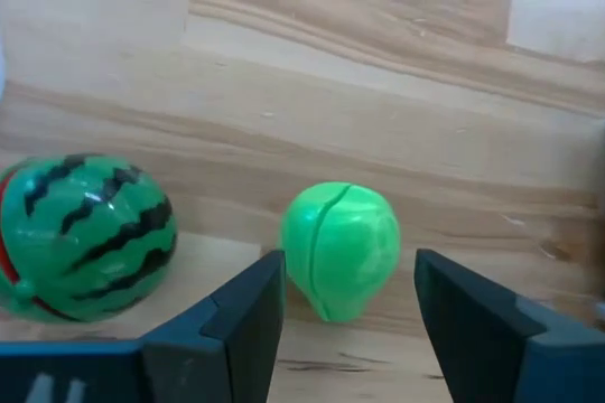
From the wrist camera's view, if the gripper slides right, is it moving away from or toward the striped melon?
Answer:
Away from.
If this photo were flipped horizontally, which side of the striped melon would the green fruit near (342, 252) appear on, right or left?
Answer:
Left.
